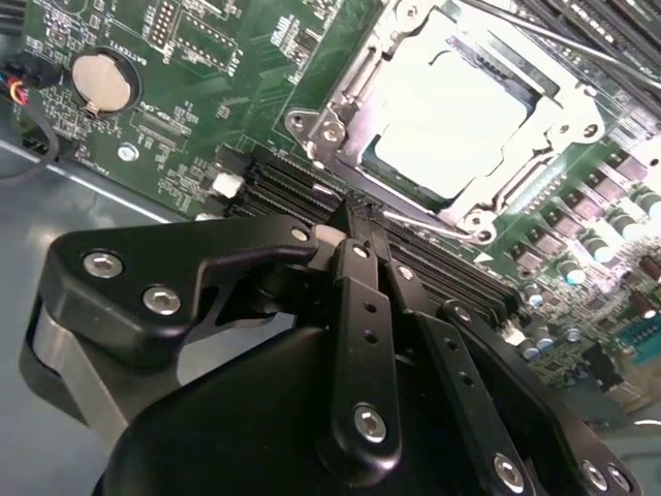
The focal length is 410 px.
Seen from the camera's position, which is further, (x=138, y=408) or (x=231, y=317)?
(x=231, y=317)

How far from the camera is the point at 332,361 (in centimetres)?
7.4

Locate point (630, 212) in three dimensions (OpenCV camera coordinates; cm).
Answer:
(12.7, -1.4, 17.0)

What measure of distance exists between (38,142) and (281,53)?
98 millimetres

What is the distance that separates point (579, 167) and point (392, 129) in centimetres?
7.8

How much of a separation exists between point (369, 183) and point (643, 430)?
0.171m

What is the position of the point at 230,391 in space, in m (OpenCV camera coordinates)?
(-0.016, 0.023, 0.065)

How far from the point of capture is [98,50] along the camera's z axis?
0.139 meters

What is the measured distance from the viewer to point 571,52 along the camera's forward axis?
13.5 cm

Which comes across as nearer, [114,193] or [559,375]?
[114,193]

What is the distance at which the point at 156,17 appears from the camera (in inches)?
5.31

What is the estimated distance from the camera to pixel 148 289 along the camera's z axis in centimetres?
7.0

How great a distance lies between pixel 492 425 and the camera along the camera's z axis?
74 millimetres

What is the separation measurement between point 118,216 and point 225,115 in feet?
0.196

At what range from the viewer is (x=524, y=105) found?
0.140 m

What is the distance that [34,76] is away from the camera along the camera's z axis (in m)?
0.135

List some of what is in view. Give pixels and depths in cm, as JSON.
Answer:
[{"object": "thin metal lever rod", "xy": [422, 220], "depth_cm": 17.4}, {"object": "coin battery", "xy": [104, 81], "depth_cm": 14.2}, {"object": "cpu cover", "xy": [341, 93], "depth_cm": 14.2}]

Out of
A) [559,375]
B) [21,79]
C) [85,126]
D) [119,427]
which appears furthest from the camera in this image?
[559,375]
